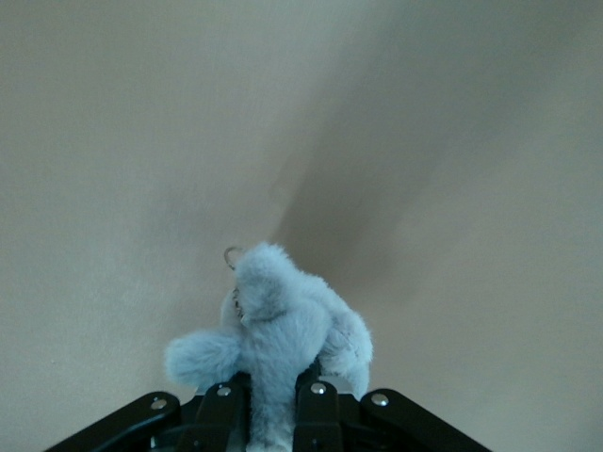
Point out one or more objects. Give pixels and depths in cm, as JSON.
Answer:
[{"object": "pale blue plush toy", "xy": [272, 330], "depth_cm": 14.0}]

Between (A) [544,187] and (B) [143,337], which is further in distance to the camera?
(B) [143,337]

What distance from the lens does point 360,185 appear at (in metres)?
0.208

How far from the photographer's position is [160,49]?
0.182 meters

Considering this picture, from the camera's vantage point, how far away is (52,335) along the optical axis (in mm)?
231

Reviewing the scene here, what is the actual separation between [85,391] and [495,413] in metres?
0.293

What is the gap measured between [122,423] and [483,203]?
0.205 m

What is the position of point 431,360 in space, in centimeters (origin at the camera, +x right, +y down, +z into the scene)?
(8.8, 9.1, 25.0)

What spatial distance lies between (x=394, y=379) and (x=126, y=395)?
0.606ft

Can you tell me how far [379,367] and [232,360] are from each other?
5.82 inches

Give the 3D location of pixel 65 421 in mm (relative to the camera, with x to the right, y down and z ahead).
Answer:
(-167, 136, 253)

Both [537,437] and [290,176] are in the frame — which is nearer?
[290,176]

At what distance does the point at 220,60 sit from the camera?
0.185 m

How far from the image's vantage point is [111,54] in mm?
182

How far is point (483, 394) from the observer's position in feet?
0.857

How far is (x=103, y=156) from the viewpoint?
19.8 cm

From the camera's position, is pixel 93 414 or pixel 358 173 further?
pixel 93 414

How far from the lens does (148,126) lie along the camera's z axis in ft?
0.636
